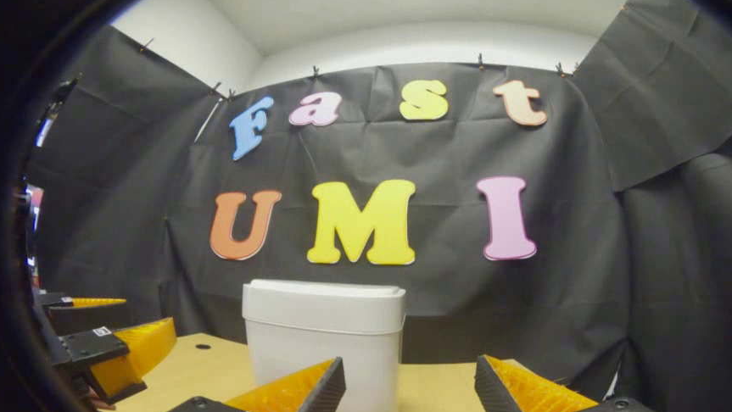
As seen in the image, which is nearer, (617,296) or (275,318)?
(275,318)

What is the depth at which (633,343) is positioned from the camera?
1.370ft

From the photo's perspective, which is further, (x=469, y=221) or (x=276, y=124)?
(x=276, y=124)

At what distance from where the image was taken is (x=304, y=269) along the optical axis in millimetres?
858

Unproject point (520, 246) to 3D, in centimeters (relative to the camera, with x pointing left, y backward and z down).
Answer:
(-45.1, -69.3, 12.5)

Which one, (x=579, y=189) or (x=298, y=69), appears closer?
(x=579, y=189)

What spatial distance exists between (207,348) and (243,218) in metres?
0.564

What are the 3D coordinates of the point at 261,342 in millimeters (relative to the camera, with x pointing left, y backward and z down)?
(133, -266, 173)

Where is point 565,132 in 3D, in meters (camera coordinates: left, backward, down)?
(-0.685, -0.746, -0.337)

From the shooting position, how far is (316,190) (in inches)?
37.29

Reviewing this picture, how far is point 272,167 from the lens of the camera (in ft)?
3.425

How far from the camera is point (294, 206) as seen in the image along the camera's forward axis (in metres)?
0.950

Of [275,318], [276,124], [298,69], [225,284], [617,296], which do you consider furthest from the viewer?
[298,69]

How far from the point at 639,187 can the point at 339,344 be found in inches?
36.77

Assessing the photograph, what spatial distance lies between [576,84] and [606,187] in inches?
21.79

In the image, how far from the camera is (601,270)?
1.888 feet

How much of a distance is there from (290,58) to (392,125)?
170.1 centimetres

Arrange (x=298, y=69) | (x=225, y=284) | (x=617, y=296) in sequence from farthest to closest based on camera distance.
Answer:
(x=298, y=69)
(x=225, y=284)
(x=617, y=296)

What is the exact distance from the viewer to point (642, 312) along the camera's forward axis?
42.2cm

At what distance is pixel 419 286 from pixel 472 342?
0.259 m

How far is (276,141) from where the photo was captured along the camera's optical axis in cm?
109.2

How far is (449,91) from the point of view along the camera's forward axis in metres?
0.993

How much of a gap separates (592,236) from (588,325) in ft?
1.086
